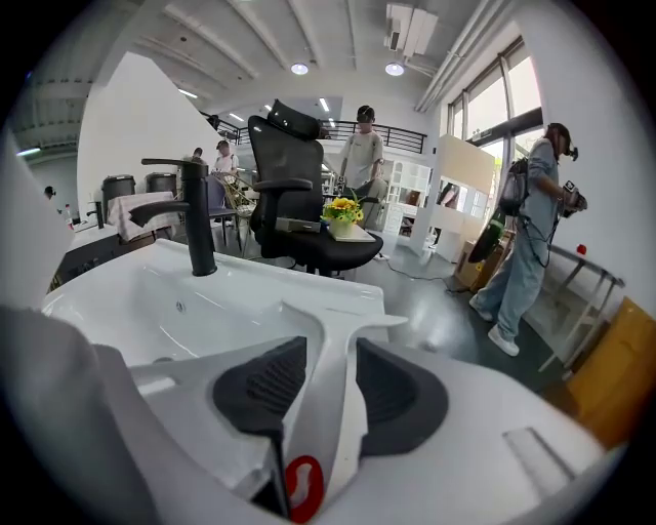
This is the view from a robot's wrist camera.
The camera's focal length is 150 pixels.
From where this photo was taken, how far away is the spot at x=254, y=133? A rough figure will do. Approximately 56 centimetres.
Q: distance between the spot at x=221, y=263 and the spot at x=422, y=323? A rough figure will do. About 116 centimetres.
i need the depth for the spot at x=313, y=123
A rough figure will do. 75 centimetres.
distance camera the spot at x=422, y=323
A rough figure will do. Approximately 94 centimetres.
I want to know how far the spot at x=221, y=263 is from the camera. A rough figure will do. The depth is 27 centimetres.
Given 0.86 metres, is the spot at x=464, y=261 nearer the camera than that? No.
